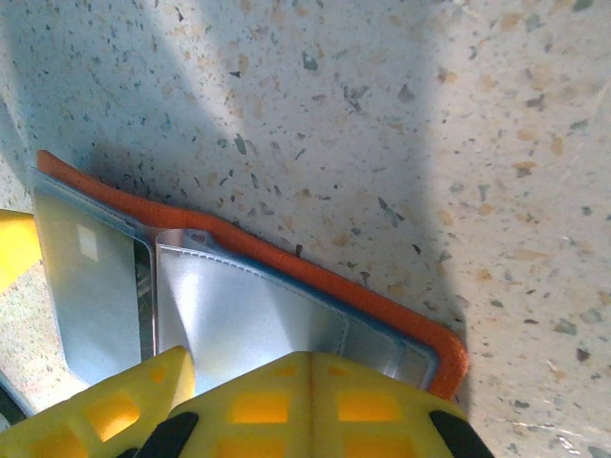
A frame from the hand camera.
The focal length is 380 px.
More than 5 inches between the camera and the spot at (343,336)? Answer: No.
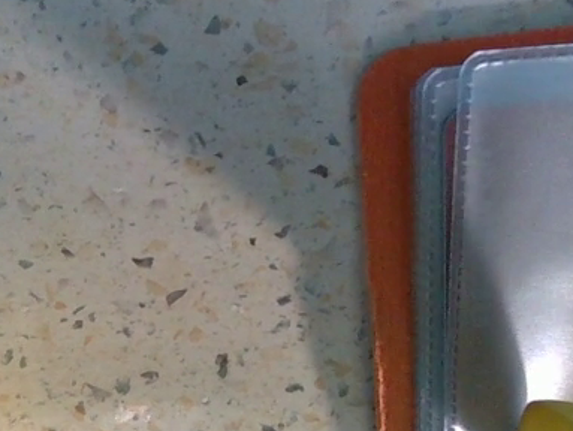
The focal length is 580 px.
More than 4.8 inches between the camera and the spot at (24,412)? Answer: No.
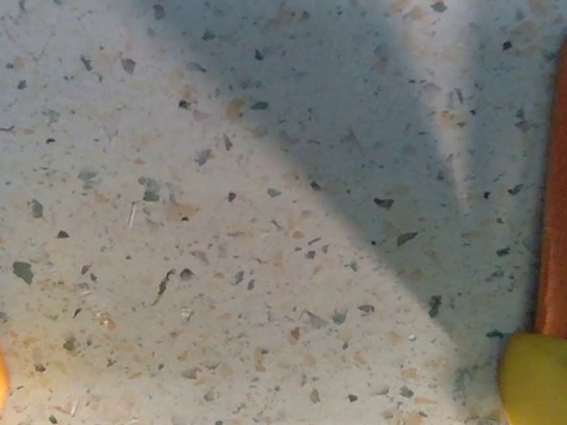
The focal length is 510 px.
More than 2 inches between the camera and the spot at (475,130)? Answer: Yes.
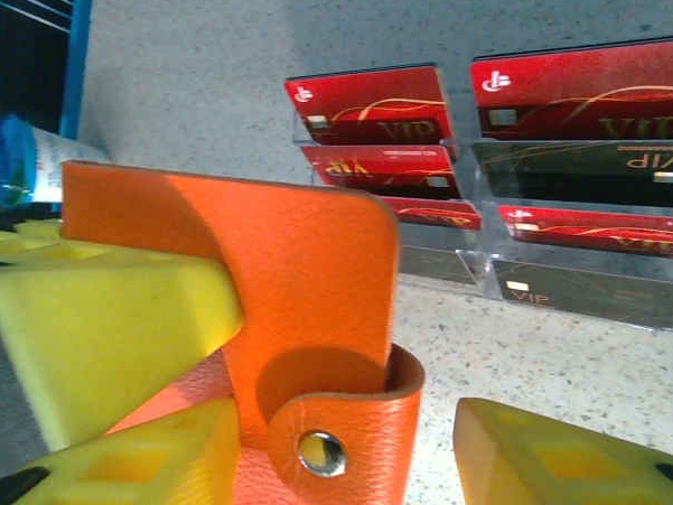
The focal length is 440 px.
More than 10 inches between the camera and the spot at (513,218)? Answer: No.
